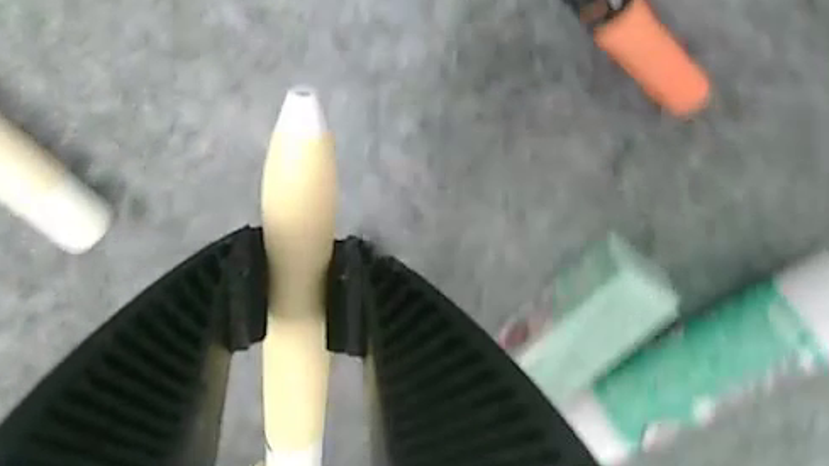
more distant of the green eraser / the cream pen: the green eraser
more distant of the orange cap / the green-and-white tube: the green-and-white tube
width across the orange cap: 1.0 cm
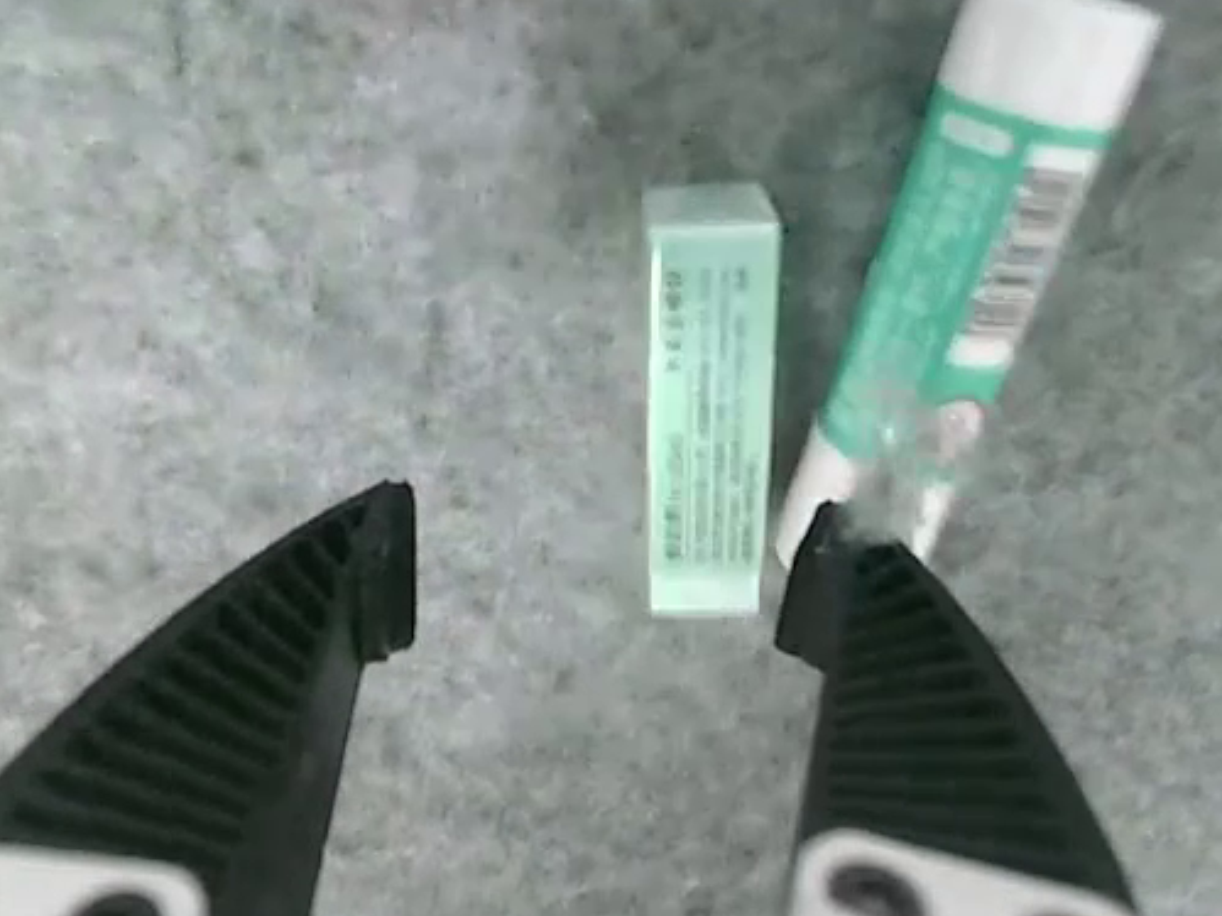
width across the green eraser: 1.7 cm
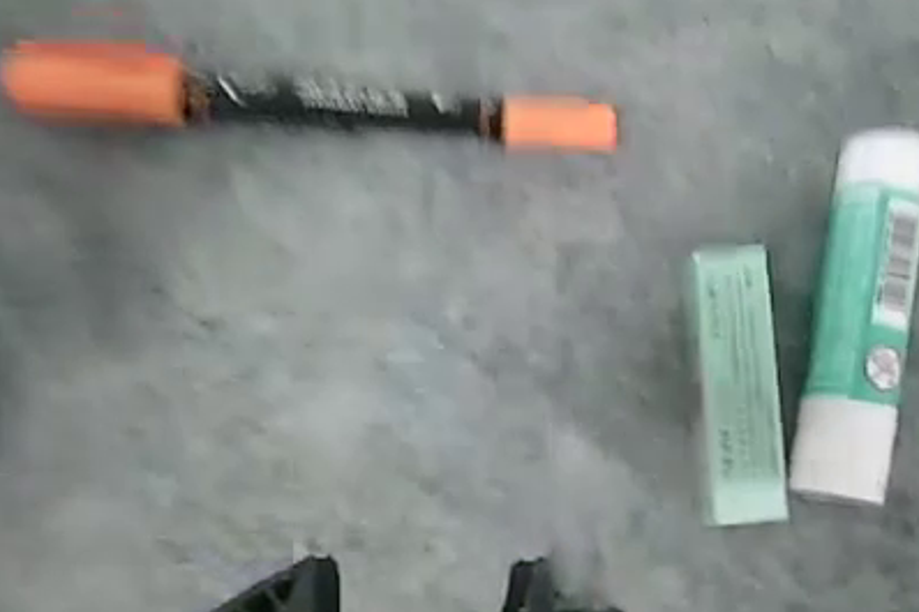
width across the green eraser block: 1.8 cm
